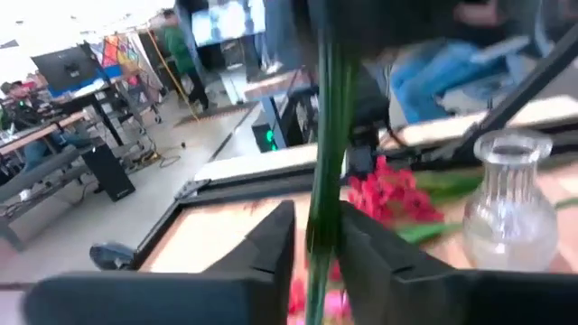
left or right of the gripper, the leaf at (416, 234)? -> I'd say right.
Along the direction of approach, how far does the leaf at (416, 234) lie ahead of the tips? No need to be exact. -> Approx. 0.20 metres.
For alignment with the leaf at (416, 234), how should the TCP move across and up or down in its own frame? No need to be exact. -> You'd move 0.14 metres right and 0.14 metres down.
